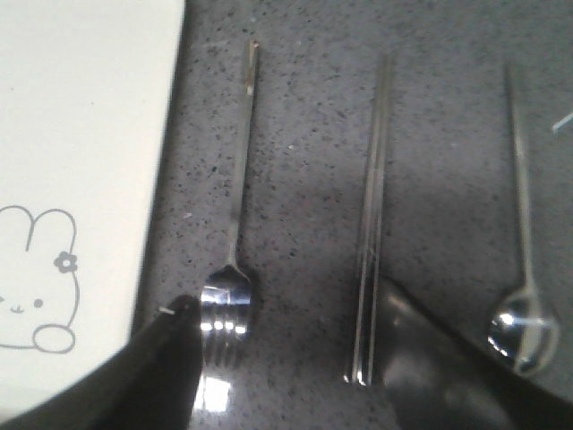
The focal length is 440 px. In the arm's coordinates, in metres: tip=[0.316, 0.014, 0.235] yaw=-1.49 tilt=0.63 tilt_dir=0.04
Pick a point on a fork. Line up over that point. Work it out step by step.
Fork: pixel (234, 224)
Where the gripper would land: (287, 326)
Error right in the picture ≈ -0.030 m
Error up in the picture ≈ 0.056 m
Picture right, in the arm's axes = (cos(yaw), sin(yaw)) = (cos(-1.49), sin(-1.49)) = (0.081, -0.997)
Picture up, in the arm's axes = (-sin(yaw), cos(yaw)) = (0.997, 0.081)
Move = error right · picture right + error up · picture up = -0.030 · (0.081, -0.997) + 0.056 · (0.997, 0.081) = (0.053, 0.034) m
Goal = tip + move = (0.316, 0.014) + (0.053, 0.034) = (0.369, 0.048) m
Distance to move = √(0.053² + 0.034²) = 0.063 m
Lined up already (within 0.02 m)? 0.063 ≥ 0.02, so no
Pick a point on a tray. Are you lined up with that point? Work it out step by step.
Tray: pixel (81, 135)
Where the gripper would land: (287, 326)
Error right in the picture ≈ -0.115 m
Error up in the picture ≈ 0.106 m
Picture right, in the arm's axes = (cos(yaw), sin(yaw)) = (cos(-1.49), sin(-1.49)) = (0.081, -0.997)
Picture up, in the arm's axes = (-sin(yaw), cos(yaw)) = (0.997, 0.081)
Move = error right · picture right + error up · picture up = -0.115 · (0.081, -0.997) + 0.106 · (0.997, 0.081) = (0.096, 0.123) m
Goal = tip + move = (0.316, 0.014) + (0.096, 0.123) = (0.412, 0.137) m
Distance to move = √(0.096² + 0.123²) = 0.156 m
Lined up (within 0.02 m)? 0.156 ≥ 0.02, so no
